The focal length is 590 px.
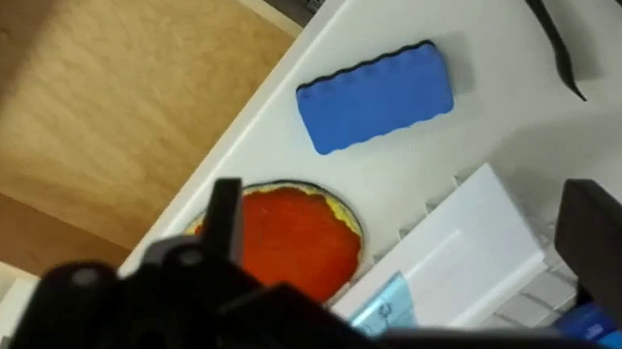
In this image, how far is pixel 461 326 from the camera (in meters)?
0.389

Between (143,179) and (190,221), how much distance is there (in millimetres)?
196

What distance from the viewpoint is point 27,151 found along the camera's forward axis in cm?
61.9

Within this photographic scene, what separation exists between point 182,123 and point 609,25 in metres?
0.404

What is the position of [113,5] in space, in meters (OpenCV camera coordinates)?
(-0.187, -0.160, 0.537)

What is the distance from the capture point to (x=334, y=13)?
1.307ft

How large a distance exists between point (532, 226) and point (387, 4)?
17.5 cm

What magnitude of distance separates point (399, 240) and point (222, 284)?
0.437 meters

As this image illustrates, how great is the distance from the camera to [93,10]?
53.8 cm

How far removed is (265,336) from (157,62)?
1.732 feet

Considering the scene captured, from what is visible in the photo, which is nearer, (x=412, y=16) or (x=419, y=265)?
(x=412, y=16)

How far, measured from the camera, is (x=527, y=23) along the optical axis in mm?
419

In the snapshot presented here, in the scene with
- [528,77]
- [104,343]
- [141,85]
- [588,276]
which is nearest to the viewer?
[104,343]

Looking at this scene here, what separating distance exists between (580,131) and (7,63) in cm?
52.5

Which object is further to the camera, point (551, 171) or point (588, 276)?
point (551, 171)

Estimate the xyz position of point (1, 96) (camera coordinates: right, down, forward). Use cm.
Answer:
(-31.1, -7.9, 57.6)

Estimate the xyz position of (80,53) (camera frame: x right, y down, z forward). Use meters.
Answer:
(-0.227, -0.119, 0.561)

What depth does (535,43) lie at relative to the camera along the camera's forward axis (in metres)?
0.429

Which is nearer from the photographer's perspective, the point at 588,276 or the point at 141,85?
the point at 588,276

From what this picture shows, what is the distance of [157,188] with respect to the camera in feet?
2.170

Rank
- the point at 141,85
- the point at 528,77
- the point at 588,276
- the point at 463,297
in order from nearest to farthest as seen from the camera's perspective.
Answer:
the point at 588,276 → the point at 463,297 → the point at 528,77 → the point at 141,85

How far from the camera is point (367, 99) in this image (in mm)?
411

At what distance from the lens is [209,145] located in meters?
0.634
